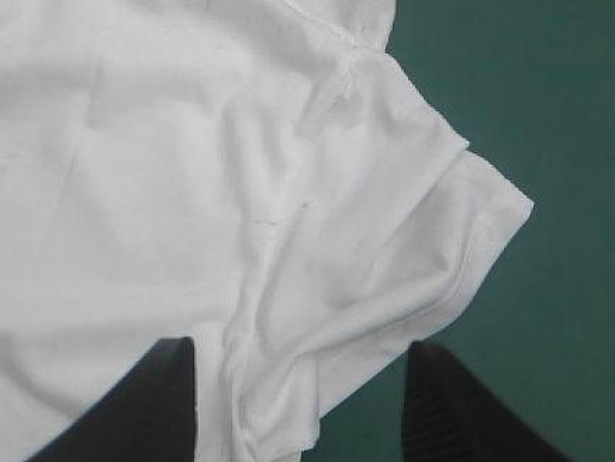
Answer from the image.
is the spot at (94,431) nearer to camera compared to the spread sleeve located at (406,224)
Yes.
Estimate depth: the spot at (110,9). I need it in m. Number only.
0.382
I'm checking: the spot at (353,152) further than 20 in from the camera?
No.
